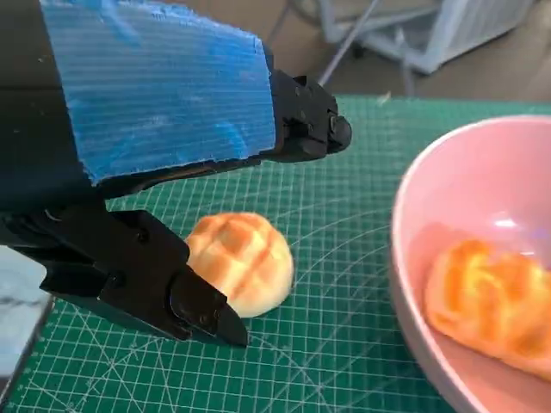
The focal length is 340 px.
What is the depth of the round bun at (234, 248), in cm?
22.5
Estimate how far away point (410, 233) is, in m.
0.206
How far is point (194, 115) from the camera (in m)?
0.064
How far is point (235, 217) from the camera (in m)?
0.227
